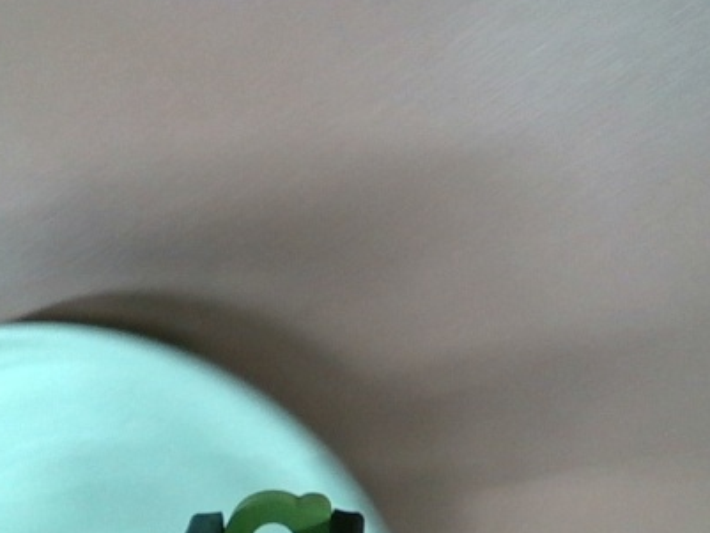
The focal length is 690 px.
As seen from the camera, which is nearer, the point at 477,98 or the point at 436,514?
the point at 477,98

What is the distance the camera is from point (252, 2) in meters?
0.18

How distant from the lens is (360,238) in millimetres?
188

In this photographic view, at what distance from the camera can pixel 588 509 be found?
7.77 inches

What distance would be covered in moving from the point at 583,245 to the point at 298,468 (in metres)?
0.10

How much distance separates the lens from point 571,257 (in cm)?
18.6

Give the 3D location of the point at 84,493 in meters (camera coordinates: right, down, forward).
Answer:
(-0.082, 0.069, 0.201)

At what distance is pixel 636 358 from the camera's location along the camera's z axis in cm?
18.9

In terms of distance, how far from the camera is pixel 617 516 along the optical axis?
7.76 inches

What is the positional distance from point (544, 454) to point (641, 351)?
39 mm

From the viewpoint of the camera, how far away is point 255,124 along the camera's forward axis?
185 millimetres

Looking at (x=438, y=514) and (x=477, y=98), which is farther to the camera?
(x=438, y=514)

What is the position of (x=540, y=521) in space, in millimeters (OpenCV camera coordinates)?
(54, 75, 199)

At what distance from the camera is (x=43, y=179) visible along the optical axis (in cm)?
19.1

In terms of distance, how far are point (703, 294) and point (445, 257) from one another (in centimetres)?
6.9

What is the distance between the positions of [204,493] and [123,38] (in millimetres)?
130

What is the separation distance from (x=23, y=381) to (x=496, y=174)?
0.472 feet

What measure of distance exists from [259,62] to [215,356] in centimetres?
8.3

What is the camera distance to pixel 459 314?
7.48 inches

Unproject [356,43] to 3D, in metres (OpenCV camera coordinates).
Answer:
(0.000, -0.057, 0.180)
